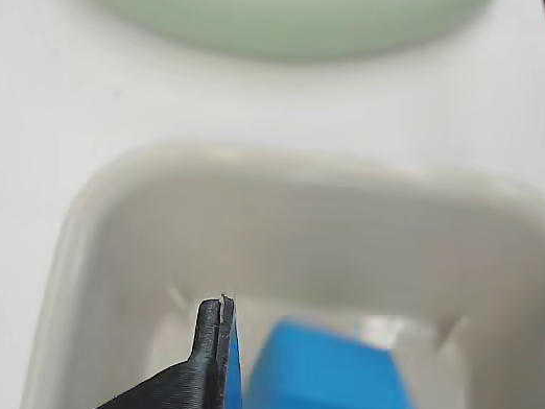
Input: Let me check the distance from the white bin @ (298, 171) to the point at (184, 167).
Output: around 4.1 centimeters
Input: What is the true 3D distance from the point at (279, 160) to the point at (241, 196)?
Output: around 2.1 centimeters
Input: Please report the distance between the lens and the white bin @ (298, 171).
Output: around 25.9 centimeters
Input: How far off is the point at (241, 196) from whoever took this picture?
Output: around 26.7 centimeters
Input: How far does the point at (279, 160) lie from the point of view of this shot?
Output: around 25.9 centimeters
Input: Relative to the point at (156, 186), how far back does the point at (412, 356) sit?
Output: around 4.8 centimeters
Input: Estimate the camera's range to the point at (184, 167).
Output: around 25.8 centimeters
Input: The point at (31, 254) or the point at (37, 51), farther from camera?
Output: the point at (37, 51)
